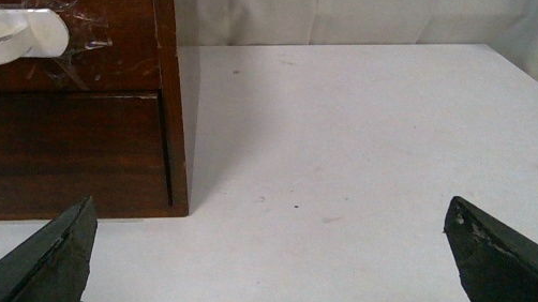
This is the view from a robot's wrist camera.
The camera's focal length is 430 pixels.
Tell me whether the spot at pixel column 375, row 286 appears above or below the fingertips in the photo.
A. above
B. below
B
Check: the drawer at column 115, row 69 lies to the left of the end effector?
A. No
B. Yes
B
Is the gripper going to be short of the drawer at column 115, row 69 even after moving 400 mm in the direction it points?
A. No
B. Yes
A
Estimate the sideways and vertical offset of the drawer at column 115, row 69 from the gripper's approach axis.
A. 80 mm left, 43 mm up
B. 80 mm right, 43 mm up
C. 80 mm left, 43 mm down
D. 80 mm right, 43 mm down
C
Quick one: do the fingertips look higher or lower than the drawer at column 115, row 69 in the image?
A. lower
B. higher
A
